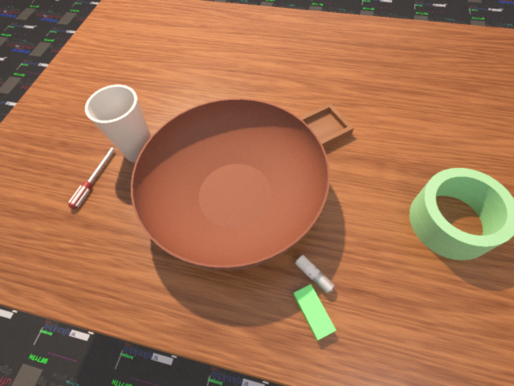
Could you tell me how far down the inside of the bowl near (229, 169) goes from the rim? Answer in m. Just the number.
0.060
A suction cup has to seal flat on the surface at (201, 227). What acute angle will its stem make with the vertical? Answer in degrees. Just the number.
21
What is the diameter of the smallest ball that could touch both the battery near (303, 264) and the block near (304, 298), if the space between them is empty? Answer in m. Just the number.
0.006
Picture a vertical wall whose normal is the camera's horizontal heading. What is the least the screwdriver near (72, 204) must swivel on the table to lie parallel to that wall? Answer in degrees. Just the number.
70
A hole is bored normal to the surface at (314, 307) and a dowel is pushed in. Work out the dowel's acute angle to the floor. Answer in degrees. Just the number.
90
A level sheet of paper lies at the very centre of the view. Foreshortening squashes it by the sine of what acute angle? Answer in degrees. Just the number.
60
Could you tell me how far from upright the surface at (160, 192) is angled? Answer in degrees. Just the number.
55
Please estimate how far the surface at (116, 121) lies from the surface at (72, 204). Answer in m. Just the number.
0.138
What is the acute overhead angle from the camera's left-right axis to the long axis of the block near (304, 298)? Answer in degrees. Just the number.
65
